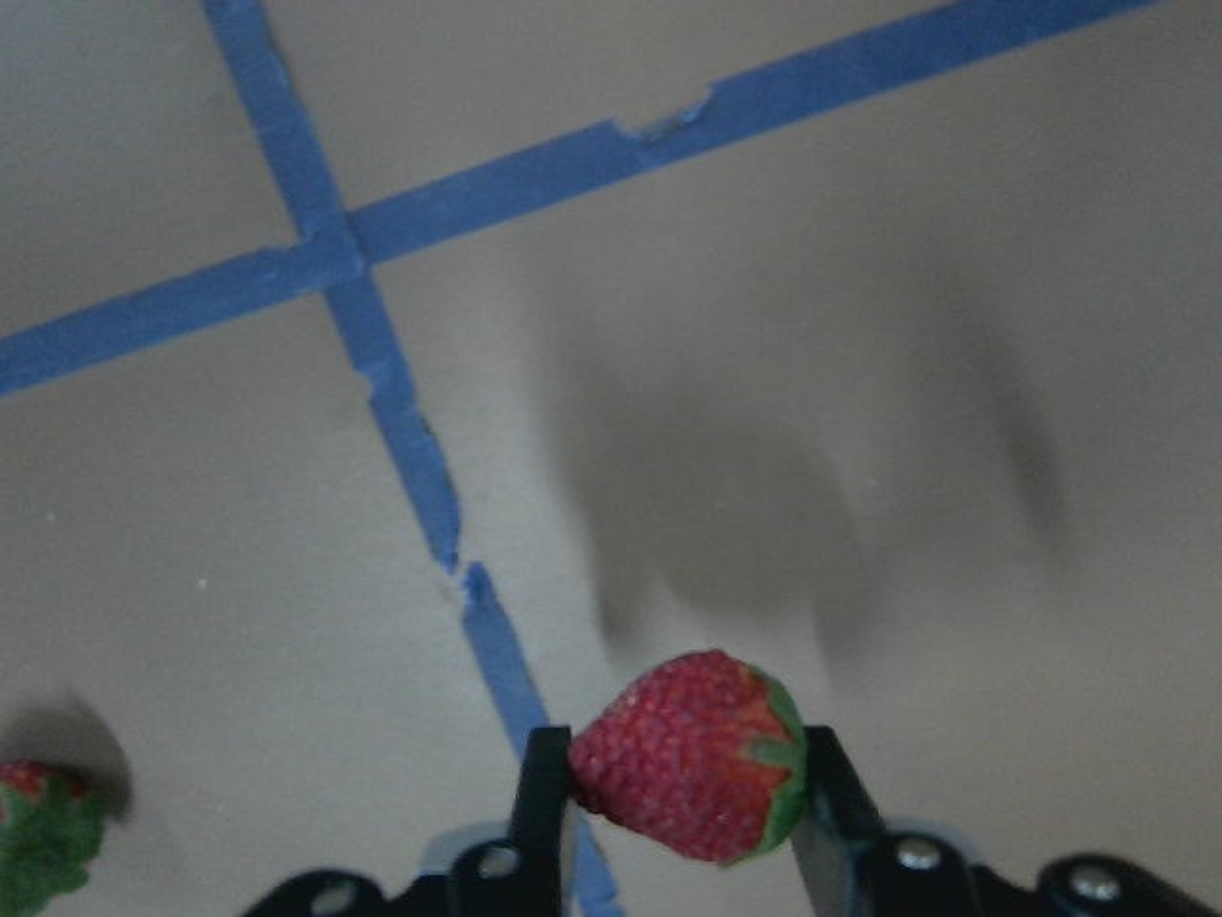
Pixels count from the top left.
depth of the strawberry at (694, 763) (cm) = 13.2
the strawberry at (694, 763) grasp width (cm) = 3.3
